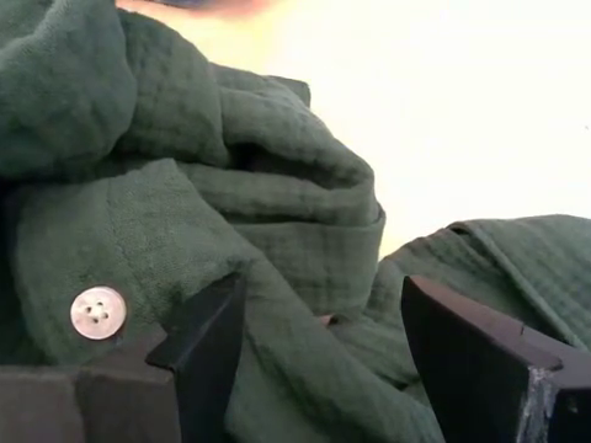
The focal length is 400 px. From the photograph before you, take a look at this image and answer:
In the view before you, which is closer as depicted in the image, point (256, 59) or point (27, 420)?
point (27, 420)

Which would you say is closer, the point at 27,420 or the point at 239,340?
the point at 27,420

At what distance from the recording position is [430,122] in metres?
0.265

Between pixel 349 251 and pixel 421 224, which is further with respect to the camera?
pixel 421 224

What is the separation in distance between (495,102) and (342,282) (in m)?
0.226

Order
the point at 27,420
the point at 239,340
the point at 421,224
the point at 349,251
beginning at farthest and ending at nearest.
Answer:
the point at 421,224, the point at 349,251, the point at 239,340, the point at 27,420

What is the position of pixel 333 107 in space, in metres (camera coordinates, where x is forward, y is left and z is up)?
(0.254, -0.023, 0.072)

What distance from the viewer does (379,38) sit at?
0.310 metres

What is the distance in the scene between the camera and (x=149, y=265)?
0.319 feet

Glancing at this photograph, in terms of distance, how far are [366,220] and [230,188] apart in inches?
2.00

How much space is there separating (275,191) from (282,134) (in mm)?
19

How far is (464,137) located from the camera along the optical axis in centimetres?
26.5

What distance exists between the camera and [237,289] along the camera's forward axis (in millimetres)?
100

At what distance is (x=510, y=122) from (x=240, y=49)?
0.194 m

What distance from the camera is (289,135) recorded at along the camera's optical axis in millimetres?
133

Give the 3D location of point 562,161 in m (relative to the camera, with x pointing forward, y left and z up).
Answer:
(0.273, -0.177, 0.040)

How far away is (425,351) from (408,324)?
0.011 m

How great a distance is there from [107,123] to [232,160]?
0.044m

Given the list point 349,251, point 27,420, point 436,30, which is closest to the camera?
point 27,420

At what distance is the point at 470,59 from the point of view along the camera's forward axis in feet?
1.053

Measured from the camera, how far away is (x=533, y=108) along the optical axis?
301 mm

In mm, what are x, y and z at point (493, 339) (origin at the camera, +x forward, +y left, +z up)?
(69, -34, -20)

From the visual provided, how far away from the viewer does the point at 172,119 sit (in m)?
0.121
